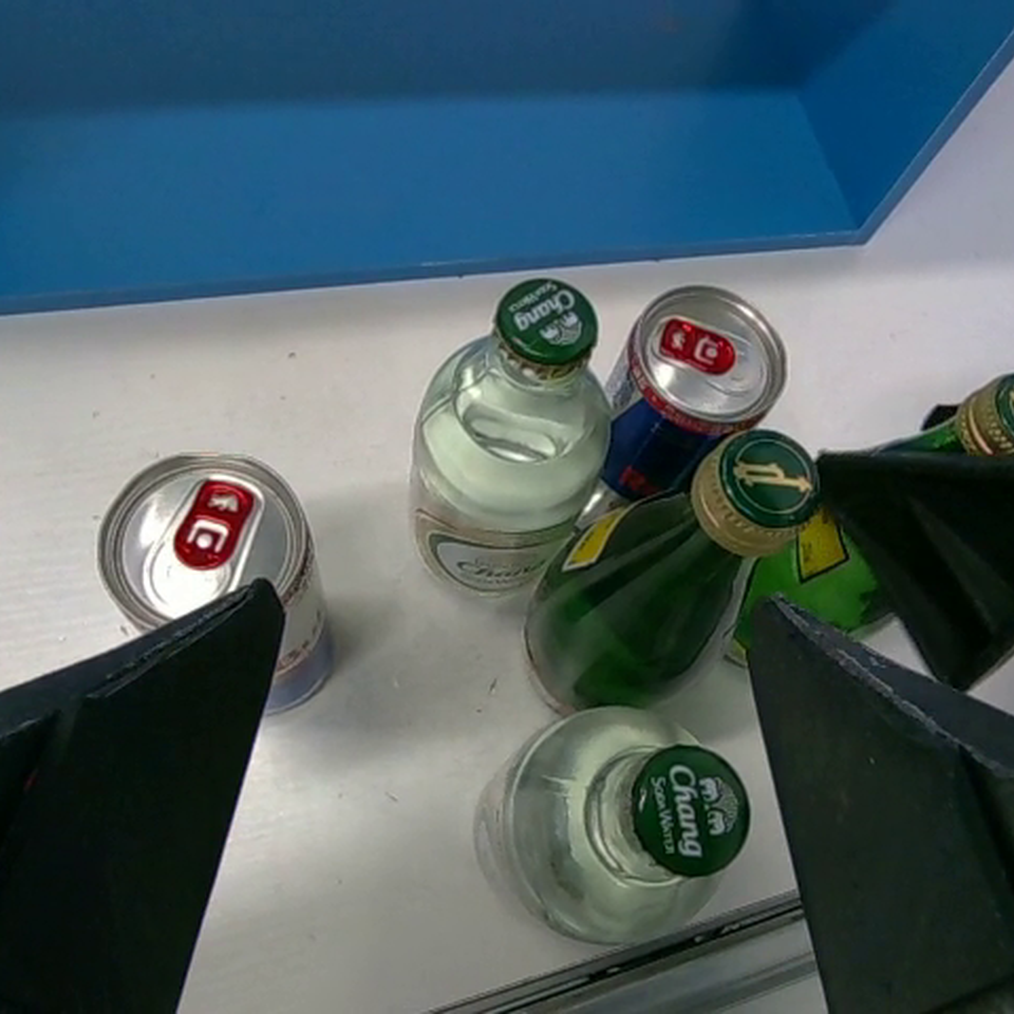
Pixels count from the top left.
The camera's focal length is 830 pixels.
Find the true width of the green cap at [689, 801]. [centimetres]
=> 2.6
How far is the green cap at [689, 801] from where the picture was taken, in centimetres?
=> 17.7
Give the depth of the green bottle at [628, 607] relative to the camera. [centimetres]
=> 24.4
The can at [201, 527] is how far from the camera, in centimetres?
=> 21.4
